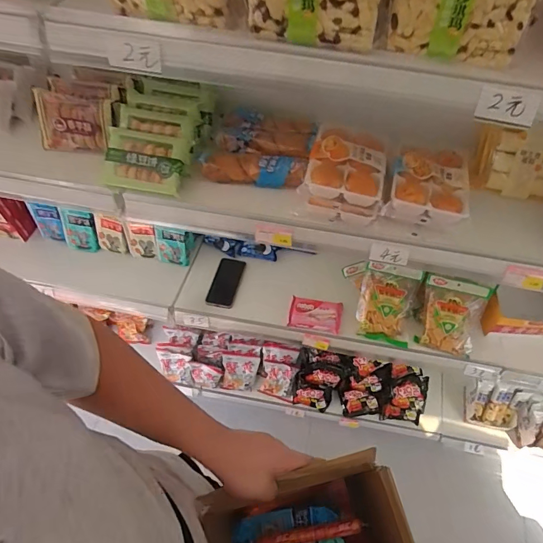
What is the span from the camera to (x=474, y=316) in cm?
101.0

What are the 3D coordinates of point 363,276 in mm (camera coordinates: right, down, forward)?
(258, 17, 1094)

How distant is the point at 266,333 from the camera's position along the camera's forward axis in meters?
1.113

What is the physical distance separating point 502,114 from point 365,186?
29.1cm

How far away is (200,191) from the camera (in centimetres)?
84.3

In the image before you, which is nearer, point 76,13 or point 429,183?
point 76,13

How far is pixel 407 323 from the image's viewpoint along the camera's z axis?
1.054 meters

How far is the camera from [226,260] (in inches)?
48.18

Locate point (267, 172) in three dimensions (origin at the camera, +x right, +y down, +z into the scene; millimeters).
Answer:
(-4, -191, 812)

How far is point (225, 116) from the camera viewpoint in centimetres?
92.2

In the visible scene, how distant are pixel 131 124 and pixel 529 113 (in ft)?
2.305

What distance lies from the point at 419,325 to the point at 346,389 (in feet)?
1.610

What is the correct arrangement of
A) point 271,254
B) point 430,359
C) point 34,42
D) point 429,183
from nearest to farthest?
point 34,42
point 429,183
point 430,359
point 271,254

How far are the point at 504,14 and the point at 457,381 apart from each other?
1.400 meters

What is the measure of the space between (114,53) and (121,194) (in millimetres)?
297

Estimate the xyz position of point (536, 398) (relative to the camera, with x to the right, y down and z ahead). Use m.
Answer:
(0.935, 0.448, 1.293)

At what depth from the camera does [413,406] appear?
138.4cm

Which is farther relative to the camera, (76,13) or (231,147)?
(231,147)

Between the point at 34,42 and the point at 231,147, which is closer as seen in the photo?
the point at 34,42

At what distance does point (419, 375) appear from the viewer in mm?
1423

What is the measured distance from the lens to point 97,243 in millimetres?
1256

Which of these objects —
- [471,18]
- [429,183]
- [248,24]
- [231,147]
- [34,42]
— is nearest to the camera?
[471,18]

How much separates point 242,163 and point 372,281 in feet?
1.557
